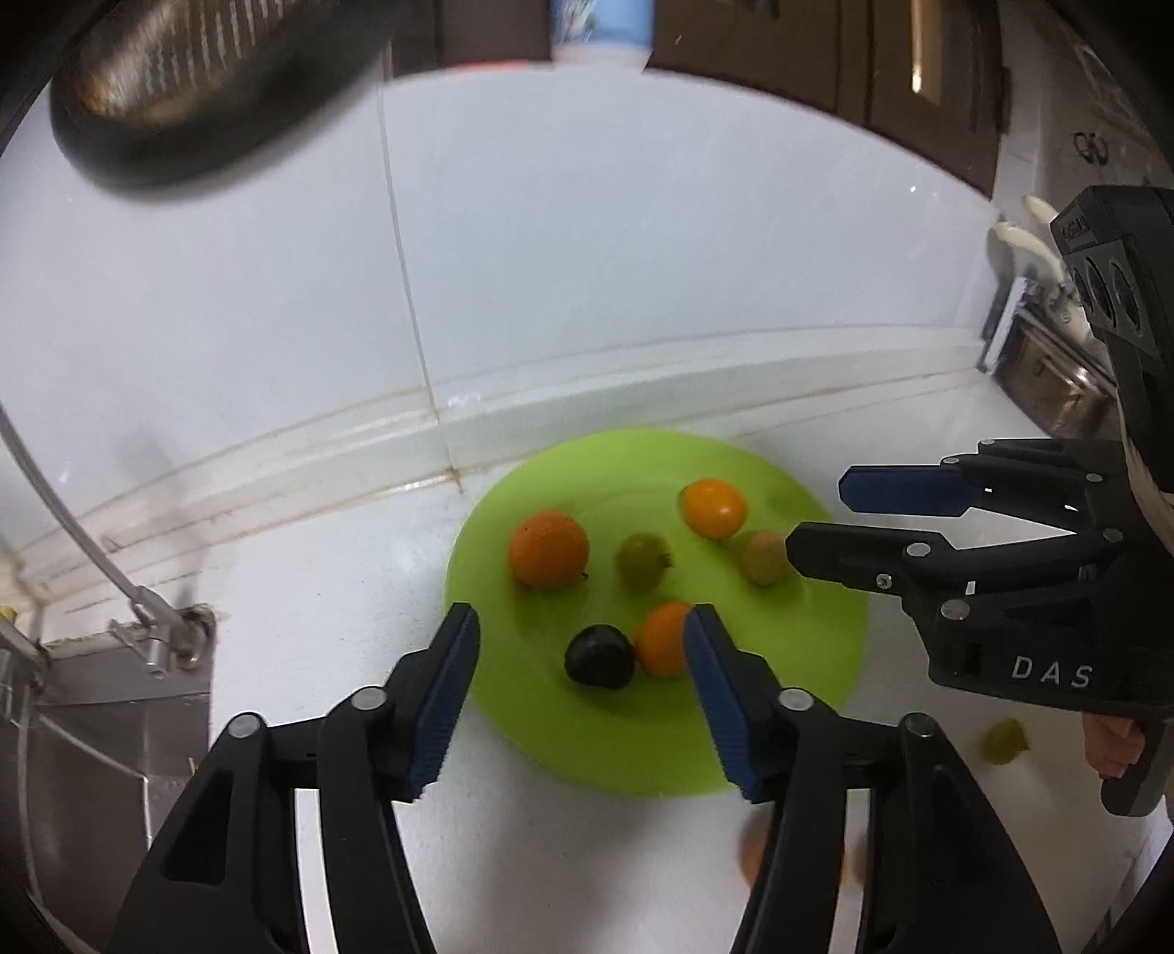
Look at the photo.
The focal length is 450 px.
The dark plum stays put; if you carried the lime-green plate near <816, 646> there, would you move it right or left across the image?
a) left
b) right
a

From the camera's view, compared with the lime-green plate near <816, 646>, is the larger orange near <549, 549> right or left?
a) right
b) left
b

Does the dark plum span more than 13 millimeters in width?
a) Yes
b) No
a

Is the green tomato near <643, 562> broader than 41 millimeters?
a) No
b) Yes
a

